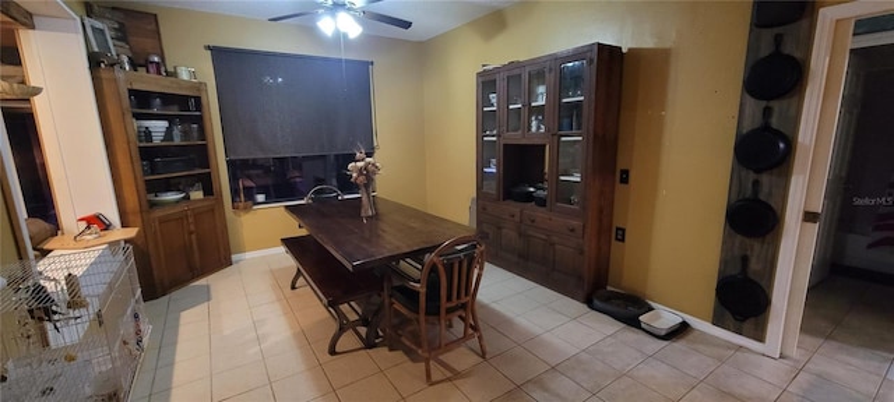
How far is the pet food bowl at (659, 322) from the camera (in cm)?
256.2
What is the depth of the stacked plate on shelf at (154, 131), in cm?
326.5
